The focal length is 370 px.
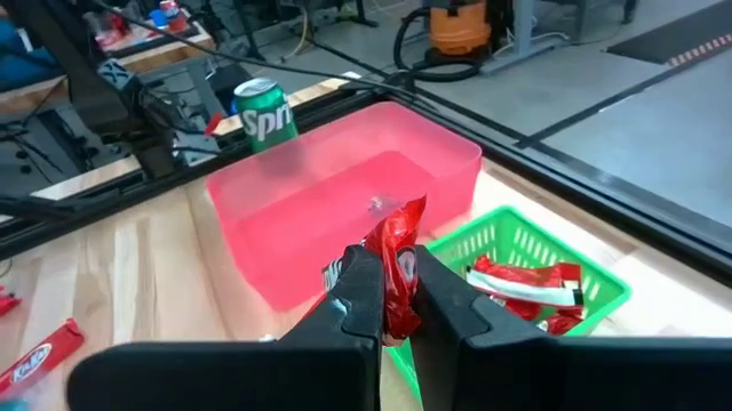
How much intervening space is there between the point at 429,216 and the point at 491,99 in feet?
7.406

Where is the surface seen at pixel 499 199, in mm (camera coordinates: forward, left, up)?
(403, -146, 4)

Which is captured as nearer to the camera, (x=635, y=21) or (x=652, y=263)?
(x=652, y=263)

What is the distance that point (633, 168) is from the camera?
1.637m

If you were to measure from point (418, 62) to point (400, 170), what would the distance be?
2.794m

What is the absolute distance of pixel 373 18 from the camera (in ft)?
13.944

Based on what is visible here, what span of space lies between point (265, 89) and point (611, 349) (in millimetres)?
463

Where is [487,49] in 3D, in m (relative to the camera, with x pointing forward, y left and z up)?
(2.885, -0.959, 1.195)

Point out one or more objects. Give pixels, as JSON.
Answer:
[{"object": "pink bin", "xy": [342, 217]}]

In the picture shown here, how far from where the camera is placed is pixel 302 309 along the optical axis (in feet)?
1.107

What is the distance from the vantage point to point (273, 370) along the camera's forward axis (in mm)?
35

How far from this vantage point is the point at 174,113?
0.521m

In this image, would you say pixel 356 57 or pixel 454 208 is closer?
pixel 454 208

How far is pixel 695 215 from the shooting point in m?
1.370

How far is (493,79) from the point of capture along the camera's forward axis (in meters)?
2.609

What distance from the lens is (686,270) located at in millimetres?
295

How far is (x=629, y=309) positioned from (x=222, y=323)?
33.9 centimetres

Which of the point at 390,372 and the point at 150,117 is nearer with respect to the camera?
the point at 390,372
